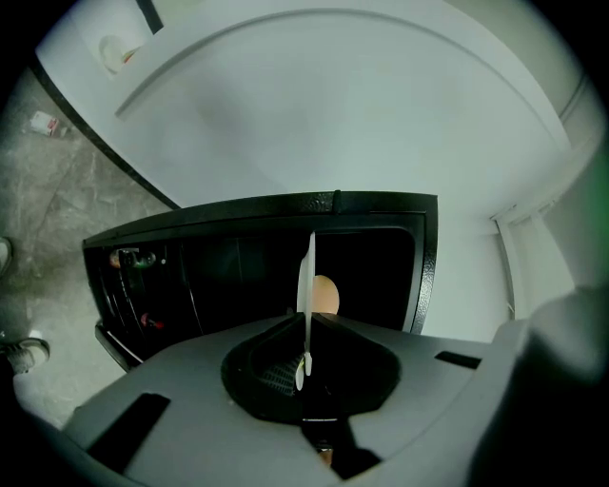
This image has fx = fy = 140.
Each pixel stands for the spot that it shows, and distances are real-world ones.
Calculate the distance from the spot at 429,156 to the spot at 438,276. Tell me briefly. It comes to 80.0 centimeters.
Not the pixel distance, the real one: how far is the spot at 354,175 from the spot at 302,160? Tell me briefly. Around 24.2 centimeters.
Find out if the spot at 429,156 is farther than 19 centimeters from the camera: yes
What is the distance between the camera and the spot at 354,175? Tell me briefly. Maybe 58.9 centimeters.
